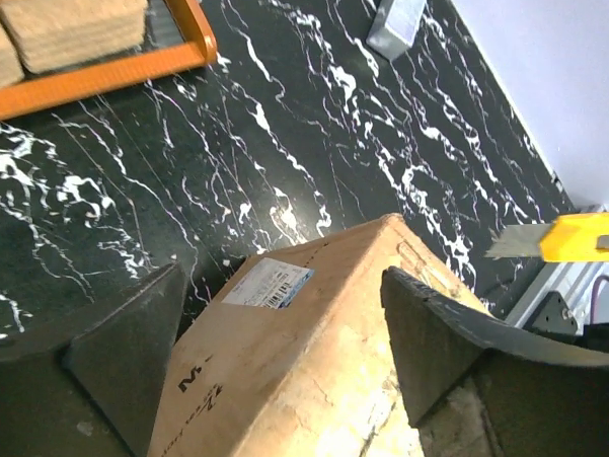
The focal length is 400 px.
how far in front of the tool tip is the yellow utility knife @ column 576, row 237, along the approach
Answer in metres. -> Close to 0.013 metres.
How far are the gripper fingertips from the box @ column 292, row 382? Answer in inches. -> I'd put it at 1.7 inches.
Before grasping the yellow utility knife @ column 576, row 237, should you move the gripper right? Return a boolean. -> True
